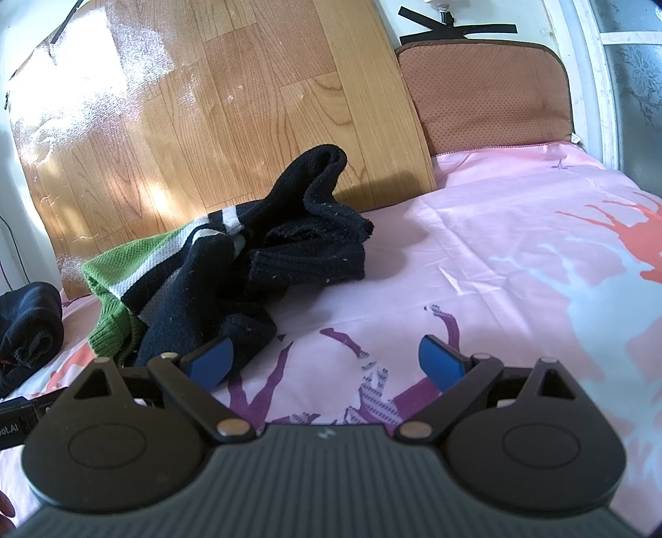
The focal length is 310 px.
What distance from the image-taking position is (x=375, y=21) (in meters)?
0.33

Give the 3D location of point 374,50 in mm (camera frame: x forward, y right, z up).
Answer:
(350, 62, 314)

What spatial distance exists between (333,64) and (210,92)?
0.722 feet

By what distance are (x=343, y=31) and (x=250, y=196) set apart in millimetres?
313

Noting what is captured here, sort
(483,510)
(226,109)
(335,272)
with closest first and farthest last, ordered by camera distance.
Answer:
(483,510) < (335,272) < (226,109)

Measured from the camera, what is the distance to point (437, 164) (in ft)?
1.27

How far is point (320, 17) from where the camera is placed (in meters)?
0.35

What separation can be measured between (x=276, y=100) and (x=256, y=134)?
6.5cm

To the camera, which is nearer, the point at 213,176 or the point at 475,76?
the point at 475,76

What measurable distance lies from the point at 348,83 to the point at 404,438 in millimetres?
448

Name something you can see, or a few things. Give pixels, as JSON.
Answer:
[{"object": "pink printed sheet", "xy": [496, 257]}]

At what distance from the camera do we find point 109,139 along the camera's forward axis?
439 mm

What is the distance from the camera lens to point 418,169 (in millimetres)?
399

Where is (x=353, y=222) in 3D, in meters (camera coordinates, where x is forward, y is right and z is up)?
(0.268, 0.020, 0.044)

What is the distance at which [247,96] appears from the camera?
42.9 cm

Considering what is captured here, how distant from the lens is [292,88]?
1.341 feet

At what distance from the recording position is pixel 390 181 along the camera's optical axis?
42.0 centimetres

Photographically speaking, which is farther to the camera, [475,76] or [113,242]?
[113,242]
